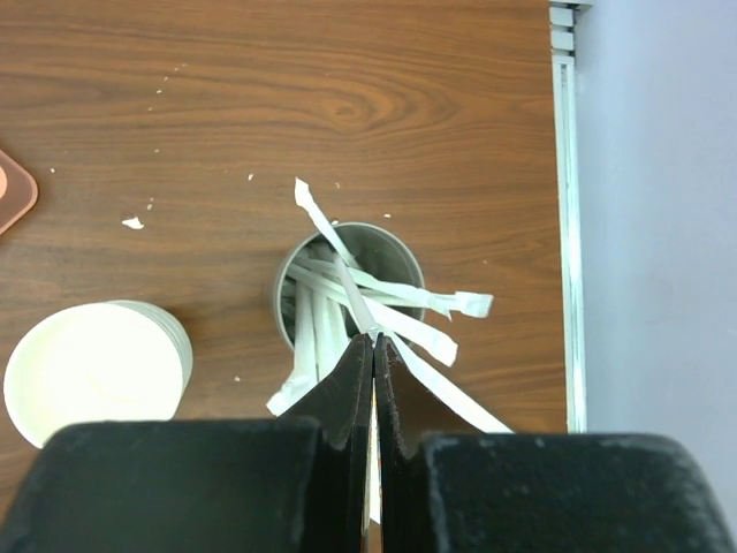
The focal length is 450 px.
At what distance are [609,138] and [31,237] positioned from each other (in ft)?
2.042

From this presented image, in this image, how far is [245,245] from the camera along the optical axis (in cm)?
43.8

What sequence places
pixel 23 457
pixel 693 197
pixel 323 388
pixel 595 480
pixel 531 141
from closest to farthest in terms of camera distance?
pixel 595 480 < pixel 323 388 < pixel 23 457 < pixel 693 197 < pixel 531 141

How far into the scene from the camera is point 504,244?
1.698ft

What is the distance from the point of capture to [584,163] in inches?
22.63

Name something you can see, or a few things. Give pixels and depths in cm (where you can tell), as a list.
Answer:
- grey straw holder (397, 247): 31.9 cm
- white paper-wrapped straw (354, 292)

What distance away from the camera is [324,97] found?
0.459 metres

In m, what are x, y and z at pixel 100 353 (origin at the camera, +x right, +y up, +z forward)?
(-0.155, -0.039, 0.251)

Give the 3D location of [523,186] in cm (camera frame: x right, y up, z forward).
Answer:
(16.9, 11.3, 52.5)

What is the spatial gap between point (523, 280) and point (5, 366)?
1.680 feet

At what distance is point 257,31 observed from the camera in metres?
0.441

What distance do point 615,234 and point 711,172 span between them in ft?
0.424

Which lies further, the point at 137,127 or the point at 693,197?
the point at 693,197

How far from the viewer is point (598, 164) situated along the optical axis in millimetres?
565

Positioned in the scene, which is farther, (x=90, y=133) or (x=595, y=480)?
(x=90, y=133)

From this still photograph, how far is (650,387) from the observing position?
20.02 inches

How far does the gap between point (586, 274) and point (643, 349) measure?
0.365ft

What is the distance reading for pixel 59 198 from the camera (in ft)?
1.290
